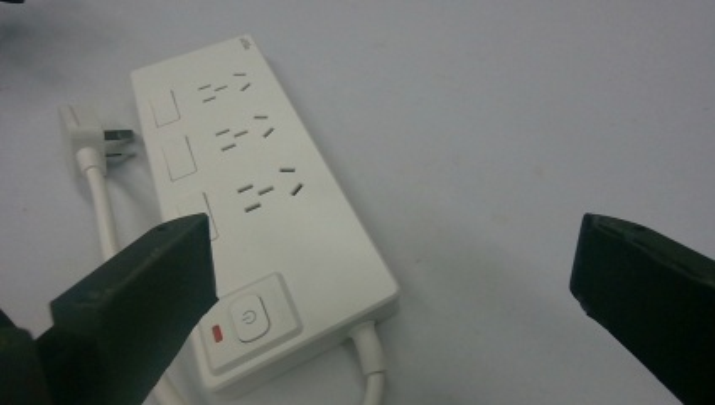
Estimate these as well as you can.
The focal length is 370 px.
deeper object, the point at 125,361 vs the plug near 85,130: The plug near 85,130.
viewer distance to the strip near 253,186: 7 in.
straight-line distance the plug near 85,130 to the point at 435,64: 9 in.
Euclidean distance the point at 48,274 to the strip near 253,186: 5 in.
farther from viewpoint the point at 528,375 vs the point at 150,159: The point at 150,159.
